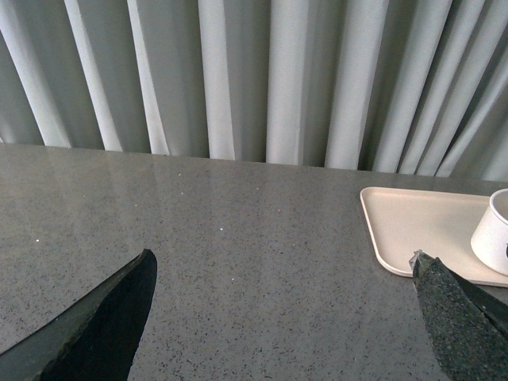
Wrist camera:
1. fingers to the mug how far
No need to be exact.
Around 43 centimeters, I'd say.
